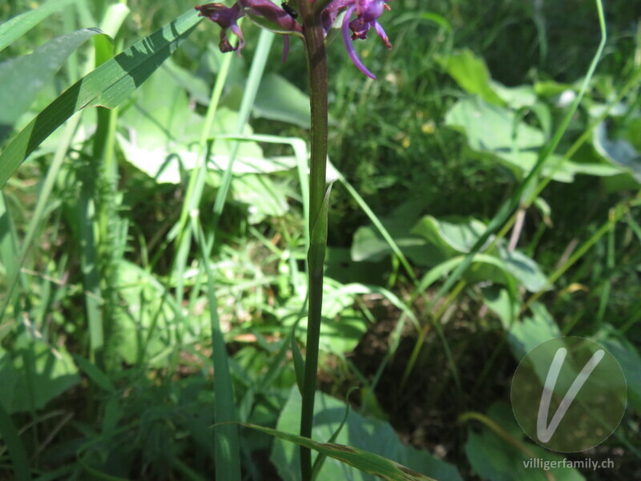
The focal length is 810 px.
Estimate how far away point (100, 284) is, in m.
0.46
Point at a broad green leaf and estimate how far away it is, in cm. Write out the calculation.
Location: (492, 127)
Opposite edges: (448, 111), (542, 144)
Span in pixels = √((542 - 448)² + (144 - 111)²) = 100 px
Actual span ≈ 7.0 cm
Distance = focal length × actual span / span in pixels = 810 × 7.0 / 100 = 56.7 cm
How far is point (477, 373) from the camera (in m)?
0.54
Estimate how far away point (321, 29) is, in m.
0.30
